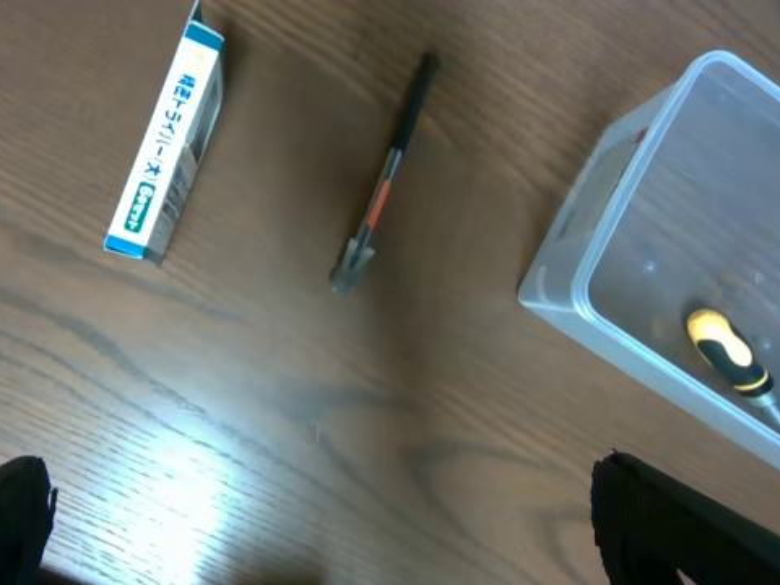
To get closer to the screwdriver at (723, 346), which way should the gripper slide sideways in the camera's view, right or left? Right
The screwdriver at (723, 346) lands on which side, left or right, if the image is flipped side-to-side? Left
